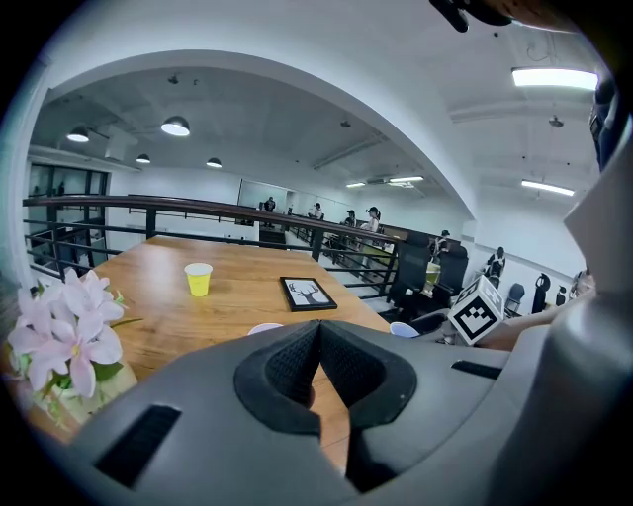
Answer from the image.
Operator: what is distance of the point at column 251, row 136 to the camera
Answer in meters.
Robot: Its depth is about 3.74 m.
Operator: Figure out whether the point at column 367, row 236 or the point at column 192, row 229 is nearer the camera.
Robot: The point at column 367, row 236 is in front.
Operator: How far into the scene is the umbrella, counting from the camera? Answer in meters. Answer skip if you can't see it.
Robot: skip
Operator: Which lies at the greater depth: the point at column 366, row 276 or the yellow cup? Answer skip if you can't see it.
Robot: It would be the point at column 366, row 276.
